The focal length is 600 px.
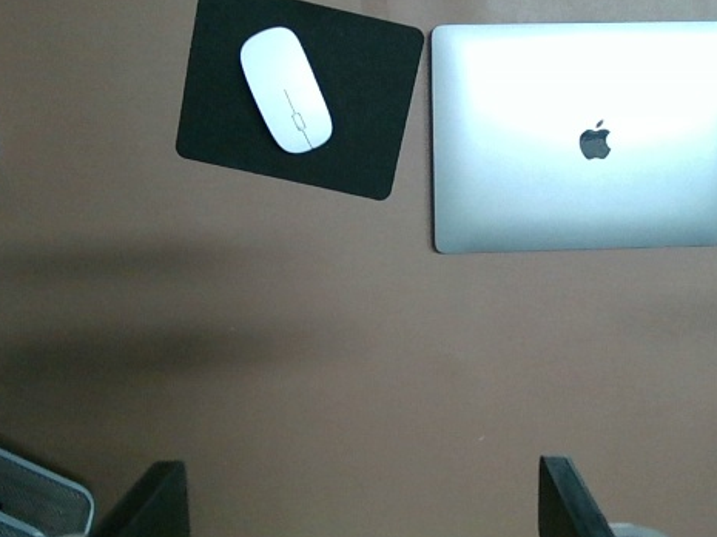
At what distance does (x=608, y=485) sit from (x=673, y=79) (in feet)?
1.38

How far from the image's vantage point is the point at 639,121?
538 millimetres

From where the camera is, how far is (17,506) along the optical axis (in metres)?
0.61

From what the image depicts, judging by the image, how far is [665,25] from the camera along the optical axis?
51.8cm

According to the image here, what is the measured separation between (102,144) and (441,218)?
326mm

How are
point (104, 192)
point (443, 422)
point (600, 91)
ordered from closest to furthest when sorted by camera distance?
point (600, 91) → point (104, 192) → point (443, 422)

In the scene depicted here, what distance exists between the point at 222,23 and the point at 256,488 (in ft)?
1.52

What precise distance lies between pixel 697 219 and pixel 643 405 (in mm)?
199

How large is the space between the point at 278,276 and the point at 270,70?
7.65 inches

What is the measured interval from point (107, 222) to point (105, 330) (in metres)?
0.11

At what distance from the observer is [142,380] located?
624 millimetres

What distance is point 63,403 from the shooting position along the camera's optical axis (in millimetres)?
633

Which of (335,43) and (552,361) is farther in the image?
(552,361)

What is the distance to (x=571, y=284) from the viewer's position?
58.1 cm

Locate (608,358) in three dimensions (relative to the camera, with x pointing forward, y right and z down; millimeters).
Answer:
(597, 256, 92)

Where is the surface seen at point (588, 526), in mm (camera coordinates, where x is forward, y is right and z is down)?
(114, 45, 50)

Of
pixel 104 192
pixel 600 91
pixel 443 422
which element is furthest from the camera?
pixel 443 422

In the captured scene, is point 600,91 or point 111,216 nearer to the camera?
point 600,91

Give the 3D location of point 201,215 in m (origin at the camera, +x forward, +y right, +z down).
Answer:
(0.583, -0.149, -0.051)

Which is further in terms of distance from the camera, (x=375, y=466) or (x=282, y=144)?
(x=375, y=466)

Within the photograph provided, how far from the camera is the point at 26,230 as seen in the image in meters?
0.59

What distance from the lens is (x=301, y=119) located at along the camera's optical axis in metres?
0.54

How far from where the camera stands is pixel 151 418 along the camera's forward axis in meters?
0.63
